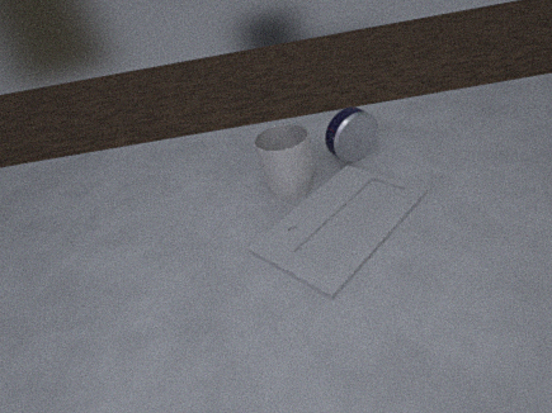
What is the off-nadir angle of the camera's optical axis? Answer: about 53 degrees
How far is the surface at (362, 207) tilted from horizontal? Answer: about 0 degrees
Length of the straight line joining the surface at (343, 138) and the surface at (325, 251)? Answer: about 20 cm
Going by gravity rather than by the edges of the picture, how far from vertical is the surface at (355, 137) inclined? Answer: about 0 degrees
